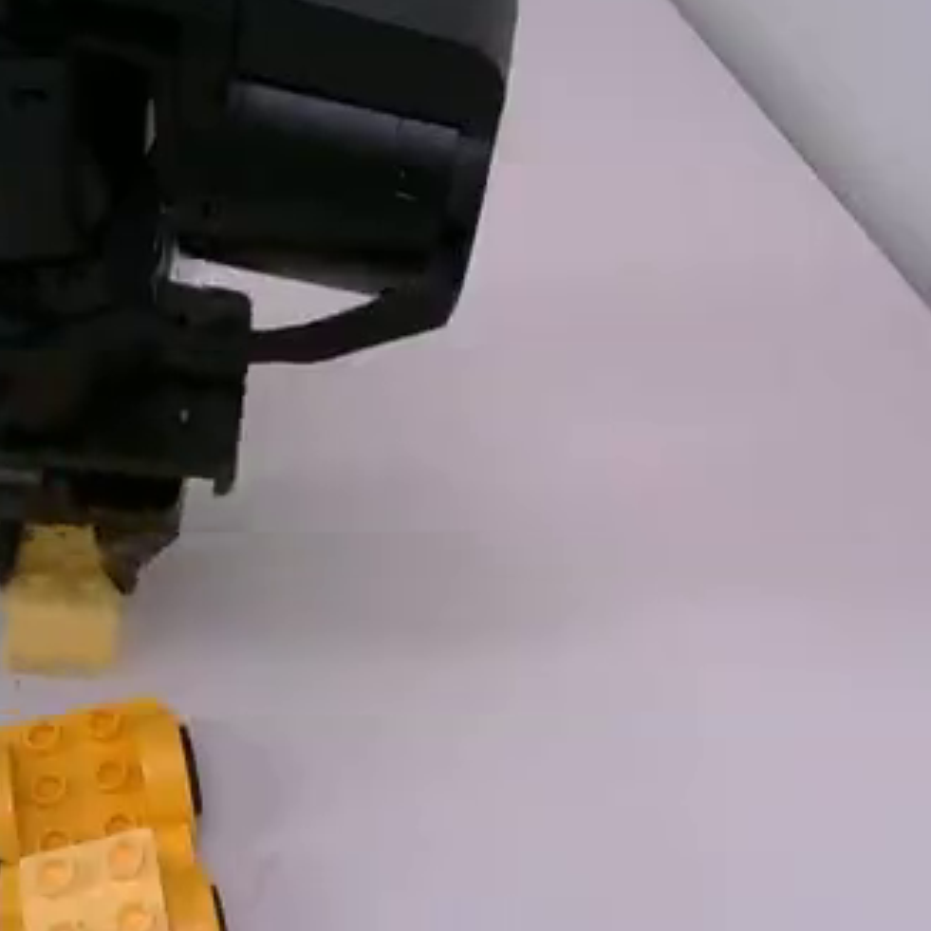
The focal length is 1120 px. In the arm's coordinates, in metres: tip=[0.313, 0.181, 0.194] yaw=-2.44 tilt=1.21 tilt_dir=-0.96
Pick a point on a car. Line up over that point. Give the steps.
Car: at (41, 767)
Where the gripper would land: below the picture
Error right in the picture: about -0.092 m
Error up in the picture: about 0.105 m
Picture right, in the arm's axes = (cos(yaw), sin(yaw)) = (cos(-2.44), sin(-2.44)) = (-0.764, -0.645)
Picture up, in the arm's axes = (-sin(yaw), cos(yaw)) = (0.645, -0.764)
Move = error right * picture right + error up * picture up = -0.092 * (-0.764, -0.645) + 0.105 * (0.645, -0.764) = (0.138, -0.021) m
New position = tip + move = (0.313, 0.181) + (0.138, -0.021) = (0.451, 0.160) m
Length of the move = sqrt(0.138^2 + (-0.021)^2) = 0.140 m
Already lined up (within 0.02 m)? 0.140 >= 0.02, so no
